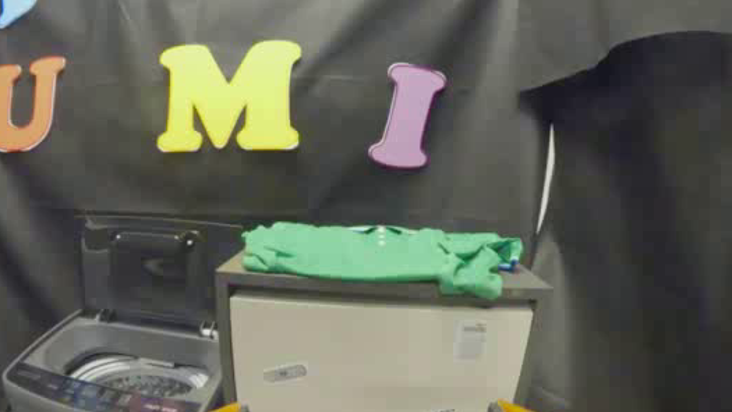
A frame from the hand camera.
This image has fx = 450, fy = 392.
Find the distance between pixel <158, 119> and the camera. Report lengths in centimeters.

Depth: 104.6 cm.

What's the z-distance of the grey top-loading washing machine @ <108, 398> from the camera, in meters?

0.520 m.

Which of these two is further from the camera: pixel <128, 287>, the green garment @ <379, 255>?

It's pixel <128, 287>.

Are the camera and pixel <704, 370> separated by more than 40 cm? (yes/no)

Yes

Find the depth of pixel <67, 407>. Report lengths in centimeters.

47.7 cm from the camera.

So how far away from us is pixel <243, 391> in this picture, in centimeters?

Around 49.9 cm.

